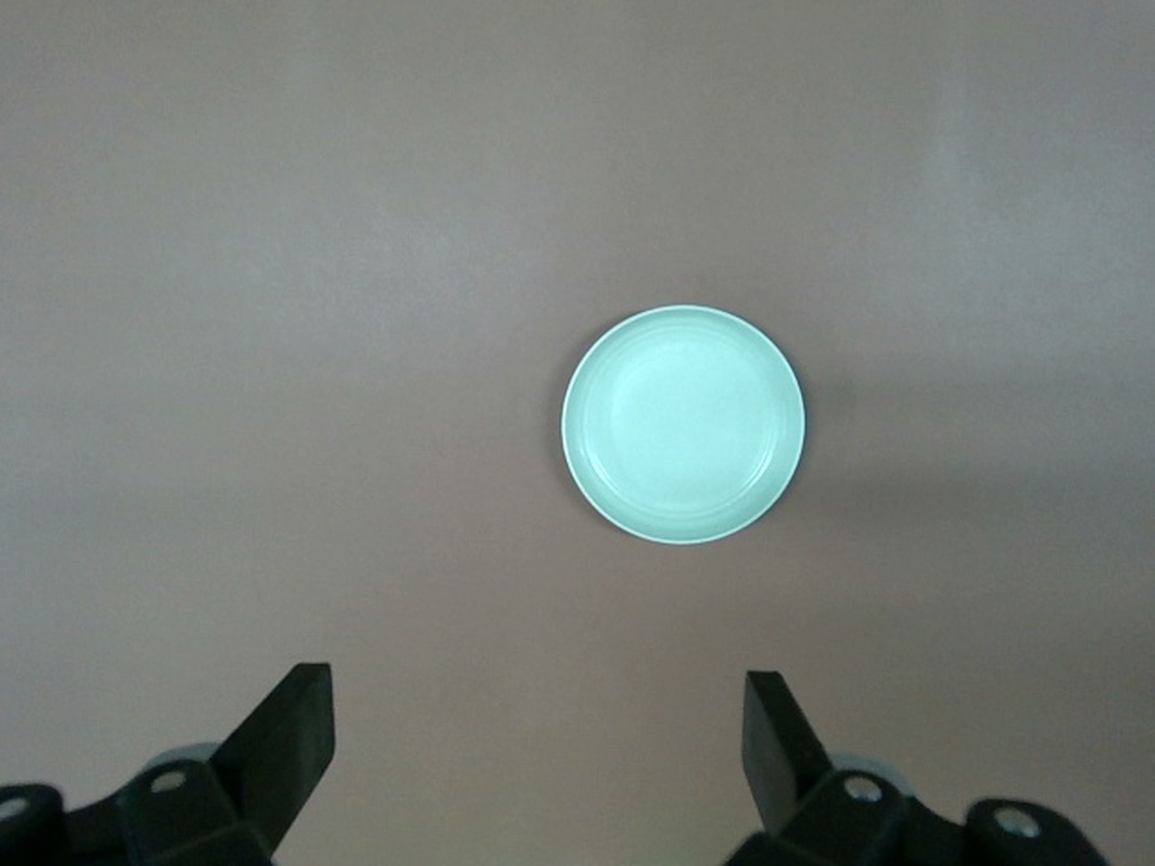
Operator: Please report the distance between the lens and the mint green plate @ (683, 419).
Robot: 60.1 cm
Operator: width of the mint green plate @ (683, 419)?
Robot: 20.0 cm
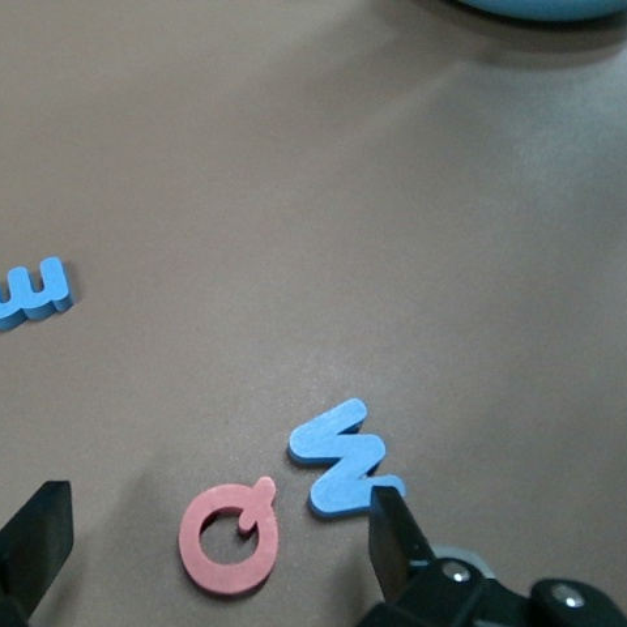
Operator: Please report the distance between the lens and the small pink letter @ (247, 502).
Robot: 16.4 cm
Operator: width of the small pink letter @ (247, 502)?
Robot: 3.1 cm
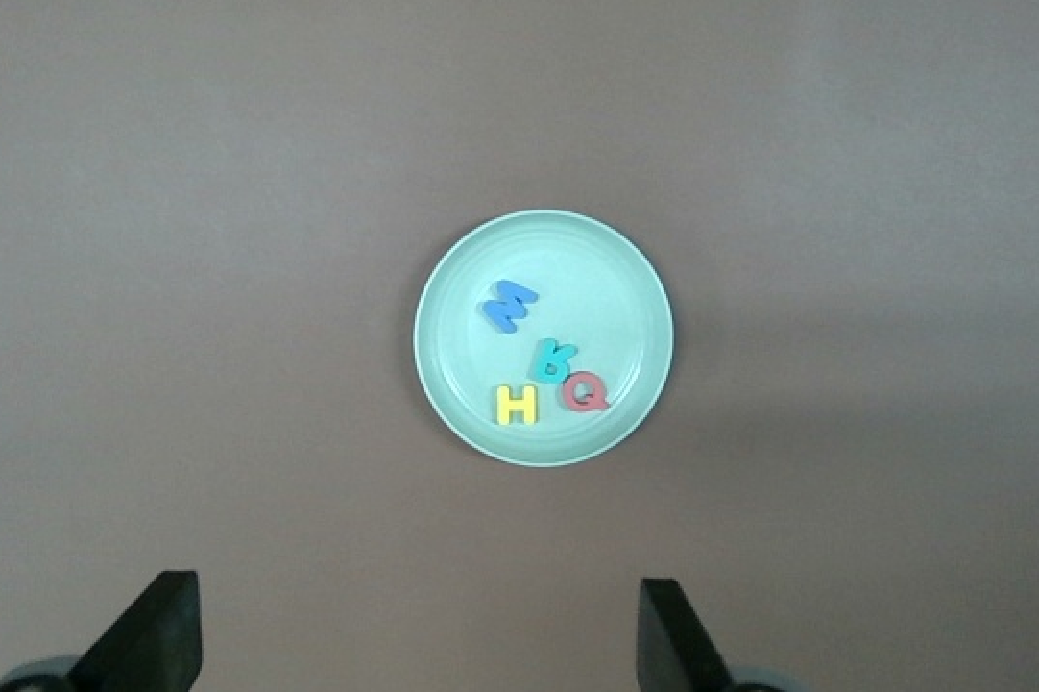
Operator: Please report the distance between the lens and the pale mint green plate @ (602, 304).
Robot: 59.4 cm
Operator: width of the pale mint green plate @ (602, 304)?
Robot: 19.9 cm
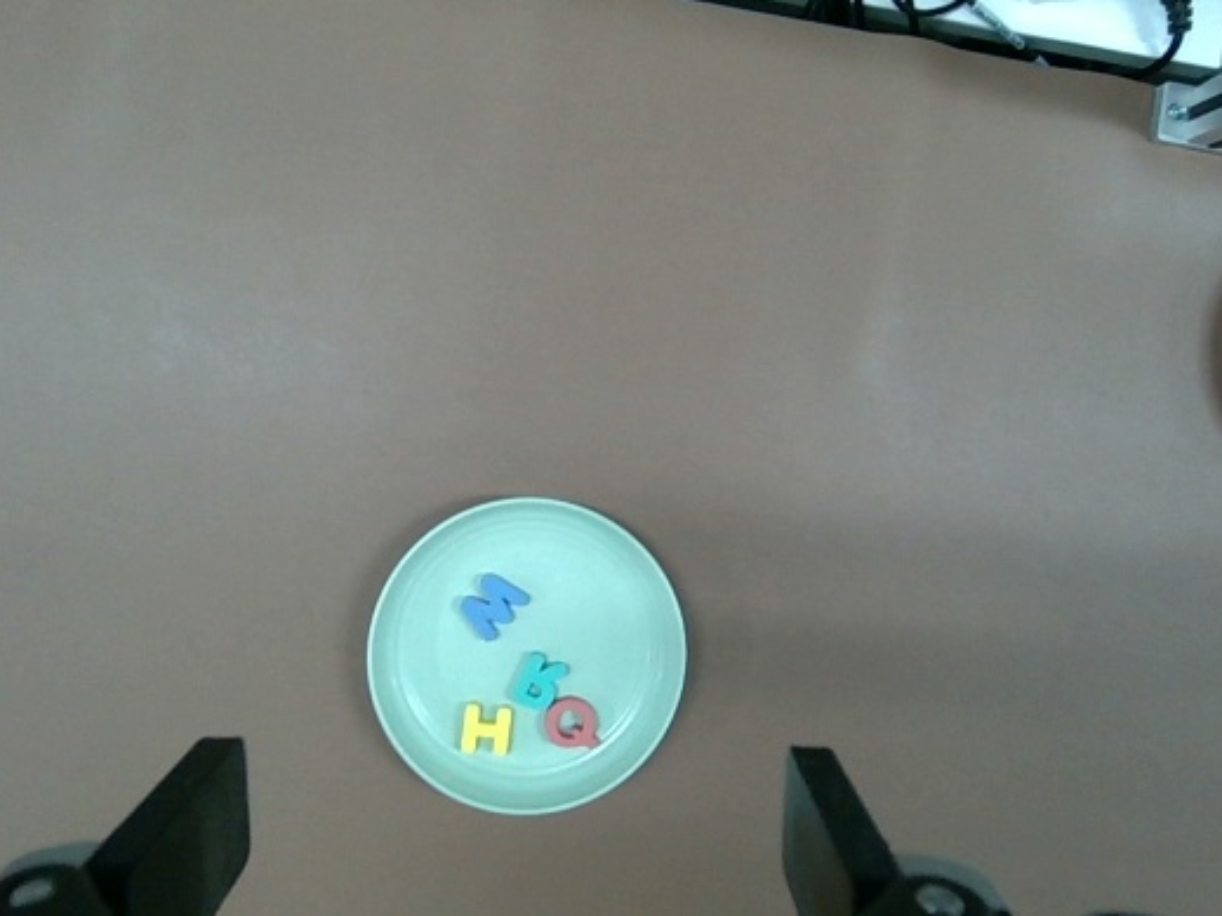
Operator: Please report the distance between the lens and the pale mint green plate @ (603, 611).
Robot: 59.6 cm
